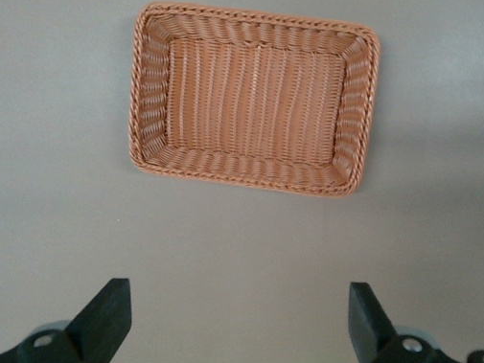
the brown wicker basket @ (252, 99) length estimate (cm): 35
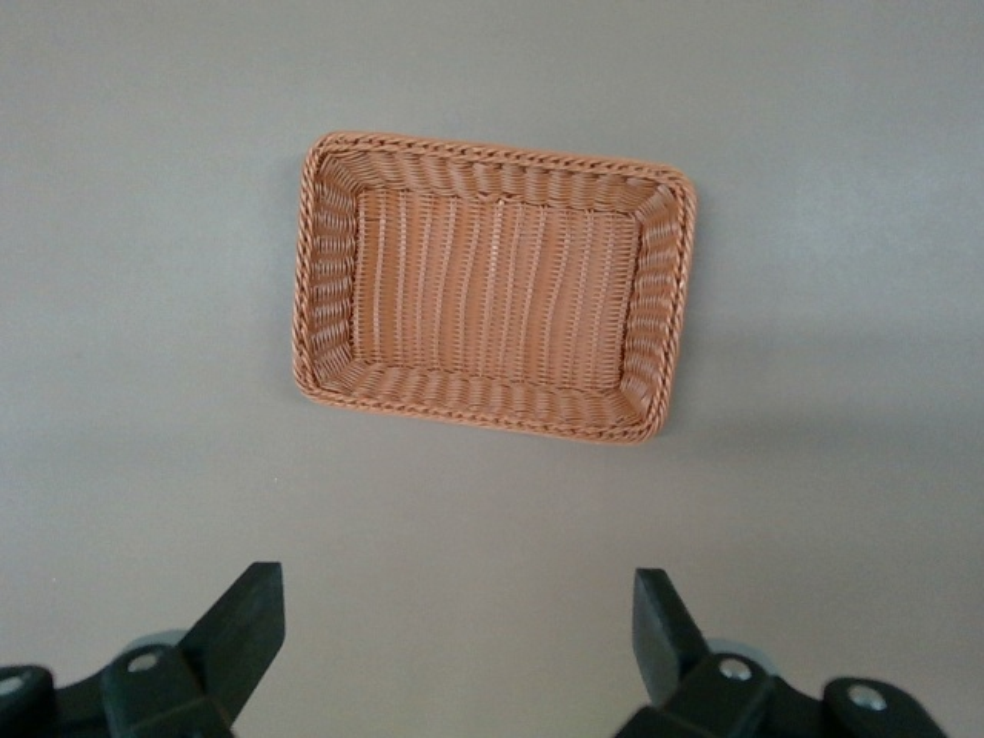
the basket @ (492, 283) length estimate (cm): 35
